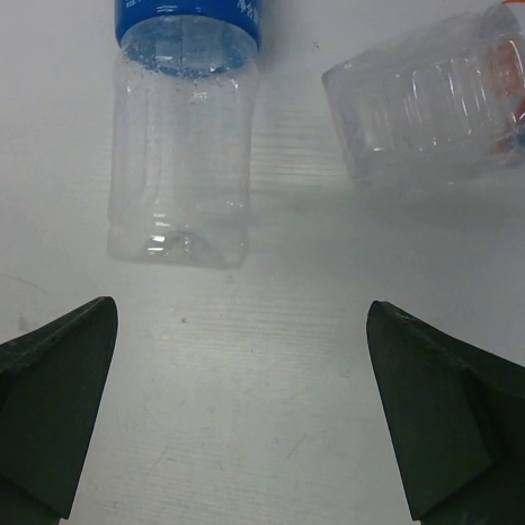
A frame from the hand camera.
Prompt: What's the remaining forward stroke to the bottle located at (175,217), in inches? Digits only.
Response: 3.8

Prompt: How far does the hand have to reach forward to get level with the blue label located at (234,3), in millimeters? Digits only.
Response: 115

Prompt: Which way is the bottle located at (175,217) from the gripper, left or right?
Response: left

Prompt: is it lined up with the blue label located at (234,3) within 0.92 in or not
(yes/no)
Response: No

